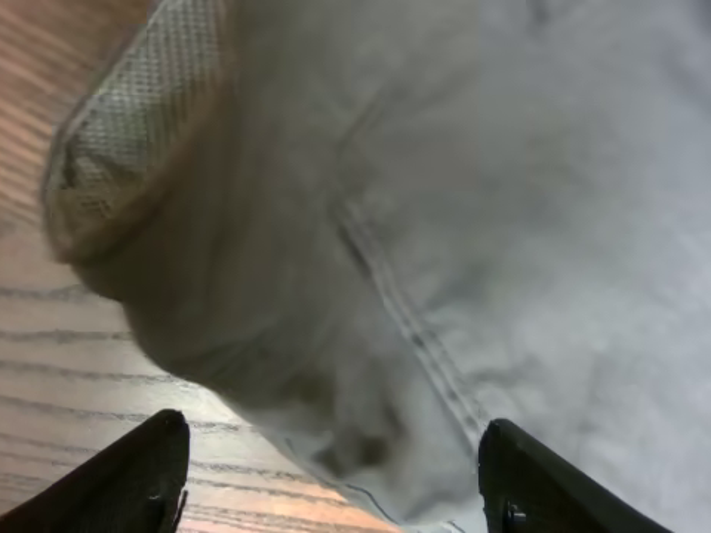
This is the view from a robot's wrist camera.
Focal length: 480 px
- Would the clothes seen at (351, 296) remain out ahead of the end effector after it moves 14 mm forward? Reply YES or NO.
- YES
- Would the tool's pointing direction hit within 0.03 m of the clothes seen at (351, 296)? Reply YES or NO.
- YES
